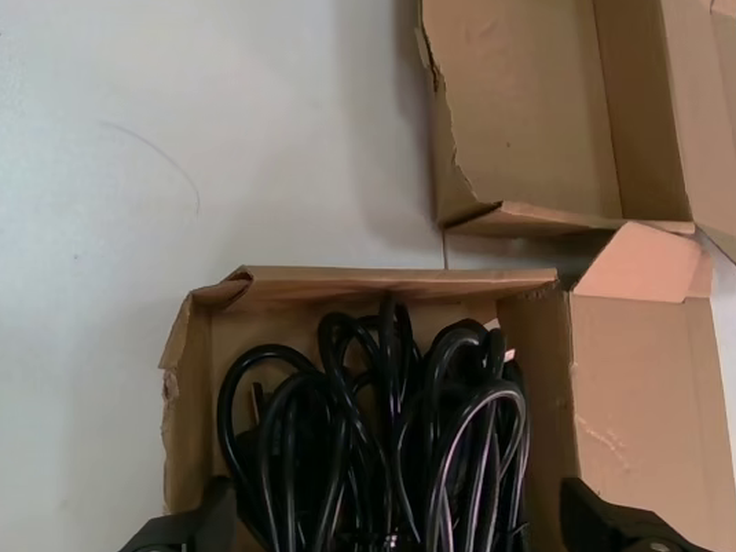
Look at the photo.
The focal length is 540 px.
which nearer the point at x=198, y=432 or the point at x=673, y=523 ... point at x=198, y=432
distance from the point at x=244, y=486 to the point at x=447, y=32 (cm) ... 29
greater camera distance (the point at x=380, y=189, the point at x=244, y=486) ... point at x=380, y=189
the point at x=204, y=109/the point at x=447, y=32 closer to camera ... point at x=204, y=109
distance between the point at x=333, y=65 and the point at x=380, y=189 (cm) ... 8
the point at x=333, y=65 range from camera (cm) ... 31
